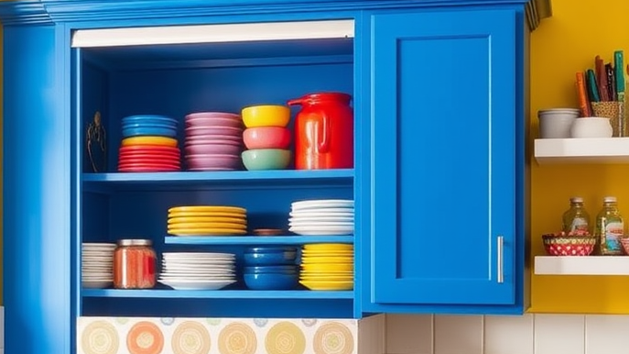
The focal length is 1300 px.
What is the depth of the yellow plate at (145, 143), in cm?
391.8
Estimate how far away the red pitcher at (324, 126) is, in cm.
378.1
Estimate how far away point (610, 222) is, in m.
3.715
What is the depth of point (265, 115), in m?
3.840
